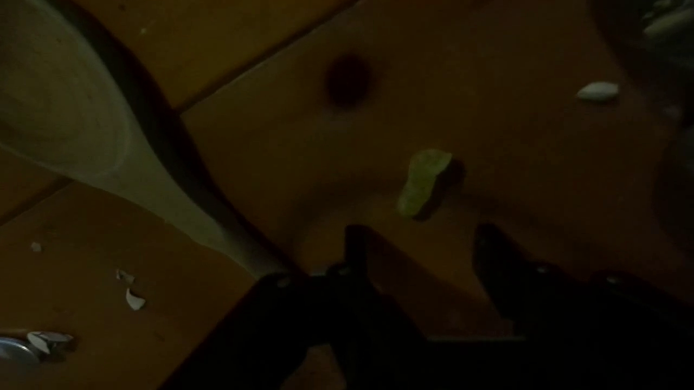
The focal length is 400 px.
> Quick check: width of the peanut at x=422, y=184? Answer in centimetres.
Close to 1.2 centimetres.
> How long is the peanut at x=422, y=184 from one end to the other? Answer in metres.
0.030 metres or so.
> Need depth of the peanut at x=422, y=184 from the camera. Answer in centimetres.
Roughly 15.5 centimetres.
